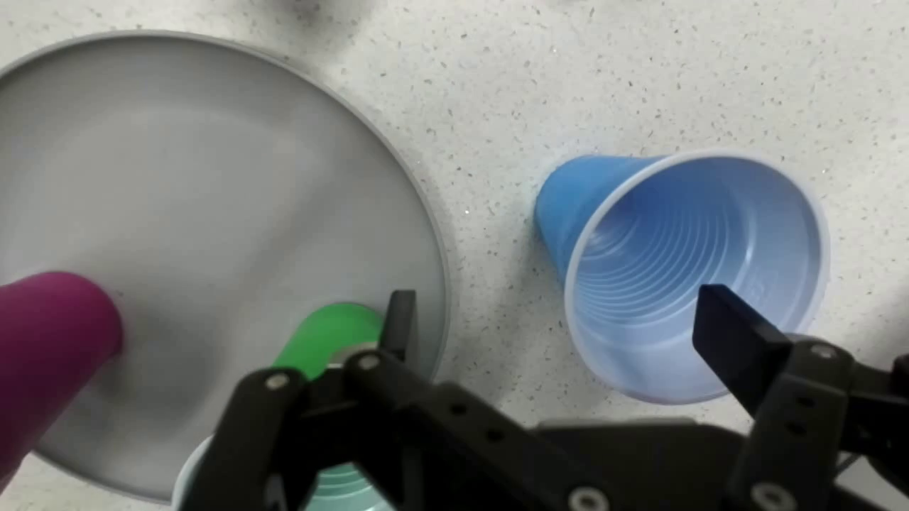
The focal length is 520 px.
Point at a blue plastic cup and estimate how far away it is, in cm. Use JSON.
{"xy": [664, 224], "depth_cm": 25.5}
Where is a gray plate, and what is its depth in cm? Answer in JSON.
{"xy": [203, 187], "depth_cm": 26.3}
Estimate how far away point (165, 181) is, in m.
0.261
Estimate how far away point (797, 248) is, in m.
0.186
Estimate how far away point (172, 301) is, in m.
0.281
